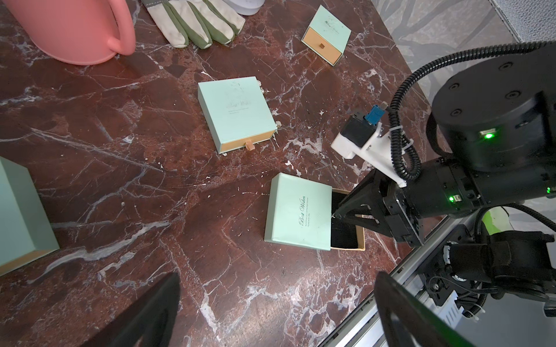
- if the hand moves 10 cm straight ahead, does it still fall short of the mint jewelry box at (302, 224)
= Yes.
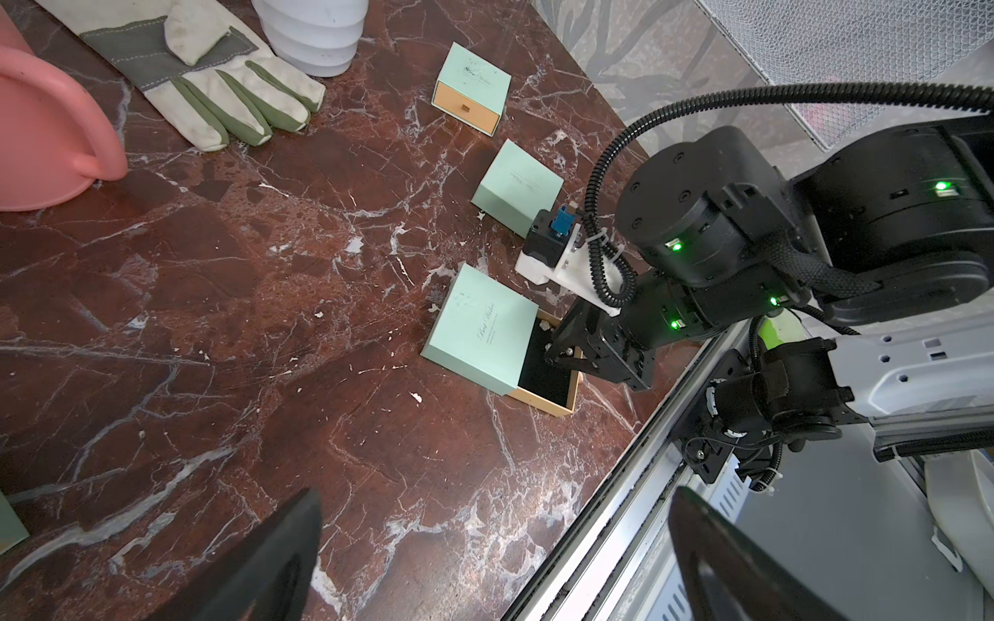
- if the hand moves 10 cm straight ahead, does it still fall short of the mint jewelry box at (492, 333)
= Yes.
